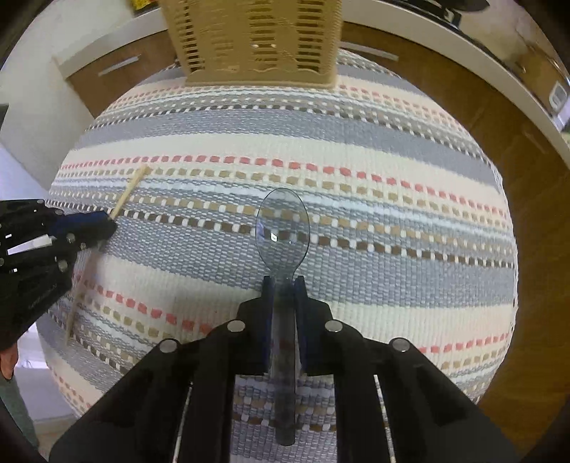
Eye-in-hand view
> What's the depth to the mat at <392, 228>? Tell me briefly.
Around 14.1 cm.
> From where this photo was taken, how far away is point <332, 167>? Answer in a sentence.
Its depth is about 15.8 cm.
> What depth would a depth sensor at the camera report for point <393, 317>? Answer in a sentence.
That's 12.0 cm.
> How far are the mat at <392, 228> and point <385, 357> from each other? Tell me briefly.
9.8 cm or so.
> Quick check: how far is point <332, 167> from point <207, 222>? Tell me briefly.
10.0 cm or so.
> Quick one: depth of point <206, 394>? Answer in a sentence.
Its depth is about 4.7 cm.
> farther from camera: point <414, 175> or point <150, 272>? Answer in a sentence.
I'd go with point <414, 175>.
> Point <385, 357> or point <207, 222>: which one is nearer the camera? Answer in a sentence.
The closer one is point <385, 357>.
